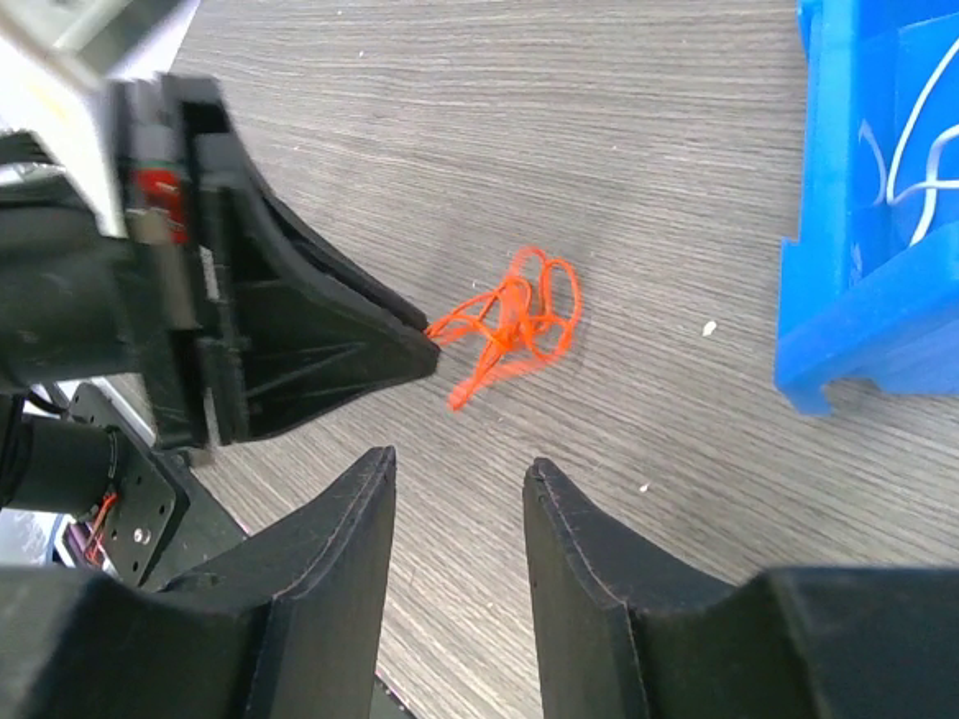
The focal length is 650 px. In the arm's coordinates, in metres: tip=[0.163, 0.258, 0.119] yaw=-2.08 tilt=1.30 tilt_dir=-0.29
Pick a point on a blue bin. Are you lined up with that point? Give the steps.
Blue bin: pixel (884, 311)
Going straight down, the gripper lands at: (639, 525)
Error right in the picture ≈ 0.088 m
Error up in the picture ≈ 0.019 m
Picture right, in the arm's axes = (cos(yaw), sin(yaw)) = (cos(-2.08), sin(-2.08)) = (-0.487, -0.873)
Picture up, in the arm's axes = (-sin(yaw), cos(yaw)) = (0.873, -0.487)
Move = error right × picture right + error up × picture up = 0.088 × (-0.487, -0.873) + 0.019 × (0.873, -0.487) = (-0.026, -0.086) m
Target = tip + move = (0.163, 0.258) + (-0.026, -0.086) = (0.137, 0.172) m
Distance to move = √((-0.026)² + (-0.086)²) = 0.090 m
Lined up (within 0.02 m)? 0.090 ≥ 0.02, so no
